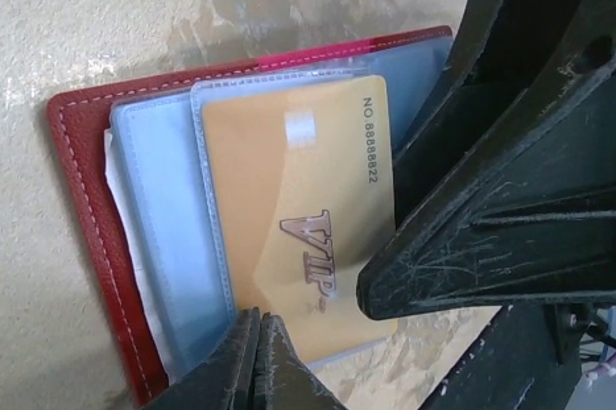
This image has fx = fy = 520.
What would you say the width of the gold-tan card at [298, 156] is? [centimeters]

approx. 5.1 cm

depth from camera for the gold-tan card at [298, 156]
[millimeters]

approx. 142 mm

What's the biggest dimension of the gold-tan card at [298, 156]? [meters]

approx. 0.083 m

